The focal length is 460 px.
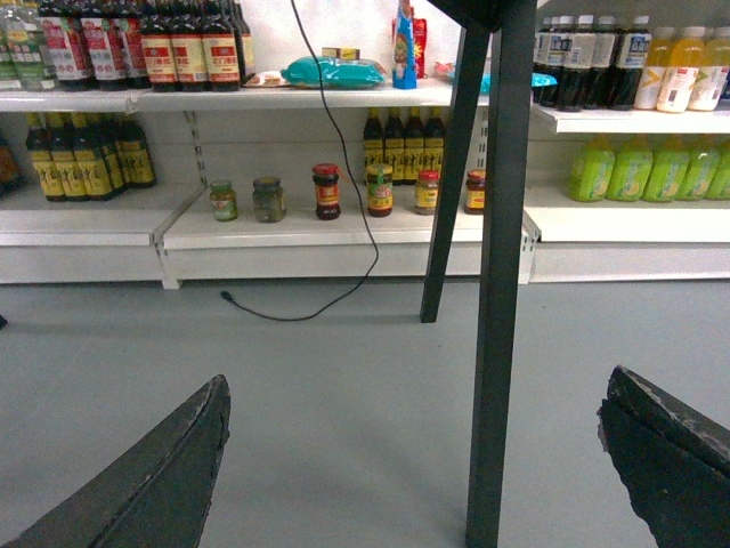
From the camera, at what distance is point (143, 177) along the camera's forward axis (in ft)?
4.634

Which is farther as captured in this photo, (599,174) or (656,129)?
(599,174)

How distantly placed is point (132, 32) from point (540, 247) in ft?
3.759

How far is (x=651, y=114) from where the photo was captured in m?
1.144

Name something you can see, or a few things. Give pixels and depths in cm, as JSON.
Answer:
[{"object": "black checkout leg", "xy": [496, 284], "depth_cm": 53.8}]

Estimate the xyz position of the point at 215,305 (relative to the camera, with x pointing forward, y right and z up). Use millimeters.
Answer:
(1174, -409, -57)

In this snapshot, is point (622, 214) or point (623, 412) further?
point (622, 214)

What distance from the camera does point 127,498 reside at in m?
0.066

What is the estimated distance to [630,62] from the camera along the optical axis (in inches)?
44.18

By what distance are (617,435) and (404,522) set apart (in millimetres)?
673

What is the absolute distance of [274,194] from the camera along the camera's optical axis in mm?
1163

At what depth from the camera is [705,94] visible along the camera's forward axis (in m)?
1.152

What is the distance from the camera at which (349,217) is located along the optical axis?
1233mm

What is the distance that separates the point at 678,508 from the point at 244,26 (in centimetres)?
126.8

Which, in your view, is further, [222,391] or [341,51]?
[341,51]

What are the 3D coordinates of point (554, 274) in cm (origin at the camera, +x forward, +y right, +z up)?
(127.5, 50.0, 2.4)

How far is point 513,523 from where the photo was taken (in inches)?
26.66

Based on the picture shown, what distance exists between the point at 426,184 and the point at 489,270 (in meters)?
0.717
